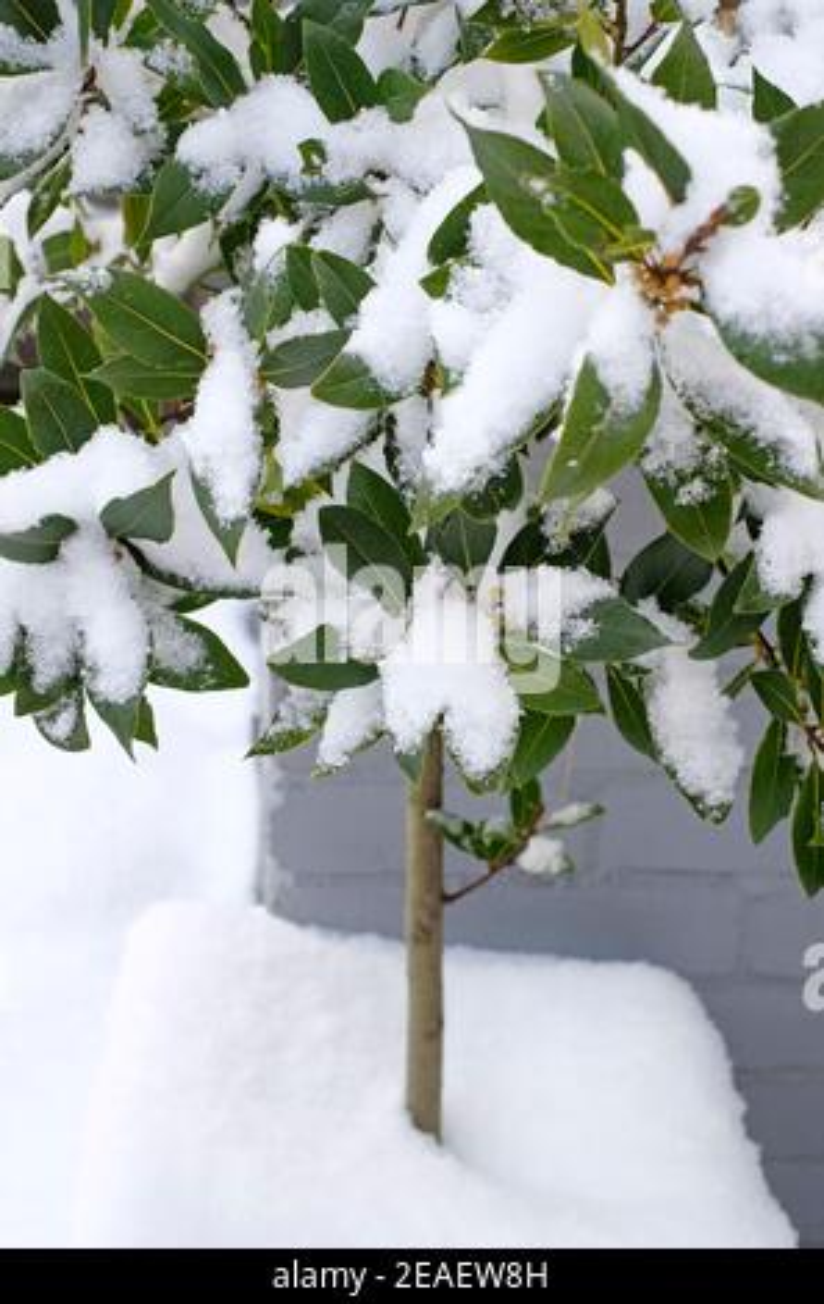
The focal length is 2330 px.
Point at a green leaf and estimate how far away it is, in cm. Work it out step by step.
Position in the image: (553, 201)
Edges: (467, 131), (611, 242)
Apparent size = √((611 − 467)² + (242 − 131)²) = 182 px
True size ≈ 7.0 cm
Depth = focal length × true size ÷ apparent size = 2330 × 7.0 ÷ 182 = 89.6 cm
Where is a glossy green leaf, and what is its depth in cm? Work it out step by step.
Position in the image: (597, 434)
Edges: (547, 500), (653, 367)
Apparent size = √((653 − 547)² + (500 − 367)²) = 170 px
True size ≈ 6.5 cm
Depth = focal length × true size ÷ apparent size = 2330 × 6.5 ÷ 170 = 89.1 cm
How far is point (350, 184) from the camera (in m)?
1.103
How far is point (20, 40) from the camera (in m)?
1.123
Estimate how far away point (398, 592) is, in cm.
111.9
